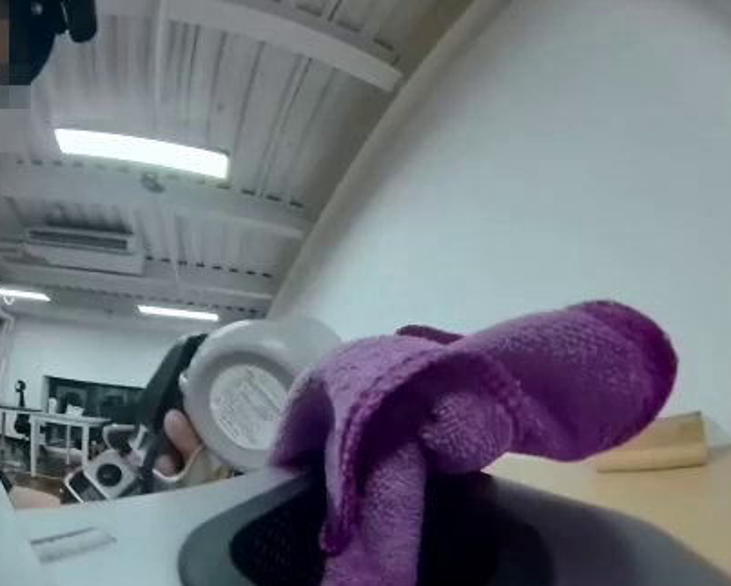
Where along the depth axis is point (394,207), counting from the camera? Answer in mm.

1532 mm

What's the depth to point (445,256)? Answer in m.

1.148 m

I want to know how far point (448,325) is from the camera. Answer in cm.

107.7 cm

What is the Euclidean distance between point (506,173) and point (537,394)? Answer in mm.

1056 mm

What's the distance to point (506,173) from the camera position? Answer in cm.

89.9 cm

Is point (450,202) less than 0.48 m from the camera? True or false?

false

